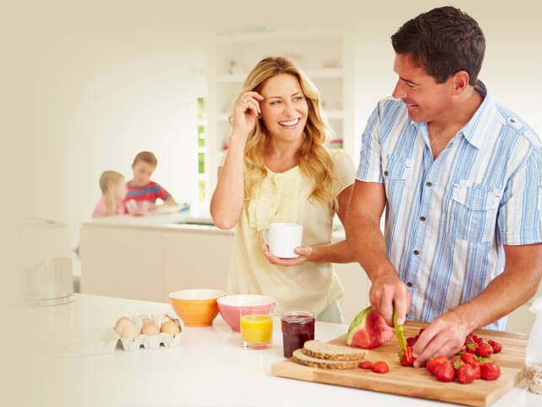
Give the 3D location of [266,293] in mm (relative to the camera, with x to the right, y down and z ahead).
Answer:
(-14, 280, 1923)

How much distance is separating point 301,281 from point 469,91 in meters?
0.76

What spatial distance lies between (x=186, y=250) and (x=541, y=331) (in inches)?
98.4

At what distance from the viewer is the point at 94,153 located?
174 inches

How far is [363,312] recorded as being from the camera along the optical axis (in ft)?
4.51

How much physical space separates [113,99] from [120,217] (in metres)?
1.17

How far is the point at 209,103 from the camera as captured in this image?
455cm

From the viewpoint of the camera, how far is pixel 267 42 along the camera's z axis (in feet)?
14.5

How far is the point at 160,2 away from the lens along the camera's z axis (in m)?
4.06

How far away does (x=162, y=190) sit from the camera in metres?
4.00

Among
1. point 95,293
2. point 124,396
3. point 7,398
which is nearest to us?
point 7,398

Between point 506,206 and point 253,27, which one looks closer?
point 506,206

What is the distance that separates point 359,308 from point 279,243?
136cm

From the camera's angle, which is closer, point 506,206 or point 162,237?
point 506,206

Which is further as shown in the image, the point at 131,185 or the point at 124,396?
the point at 131,185

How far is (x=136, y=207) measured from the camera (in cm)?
386

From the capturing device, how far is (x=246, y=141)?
6.64 ft

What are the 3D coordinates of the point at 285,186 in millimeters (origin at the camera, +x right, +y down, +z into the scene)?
(47, -55, 1967)

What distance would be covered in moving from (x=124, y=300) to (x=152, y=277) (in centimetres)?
161

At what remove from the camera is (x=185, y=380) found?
1.26 meters

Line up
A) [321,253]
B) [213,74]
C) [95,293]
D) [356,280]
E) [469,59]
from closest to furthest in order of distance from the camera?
1. [469,59]
2. [321,253]
3. [356,280]
4. [95,293]
5. [213,74]

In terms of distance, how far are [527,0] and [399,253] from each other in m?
2.59

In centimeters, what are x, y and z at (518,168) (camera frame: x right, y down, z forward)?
(60, -9, 150)
